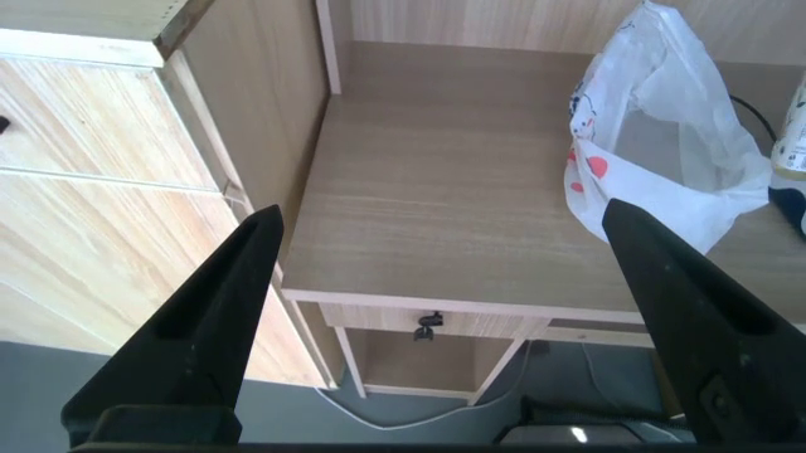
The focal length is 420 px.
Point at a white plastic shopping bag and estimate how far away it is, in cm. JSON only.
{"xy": [664, 155], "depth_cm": 56.1}
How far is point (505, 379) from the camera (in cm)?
107.8
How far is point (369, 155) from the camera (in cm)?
55.6
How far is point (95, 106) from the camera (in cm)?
30.5
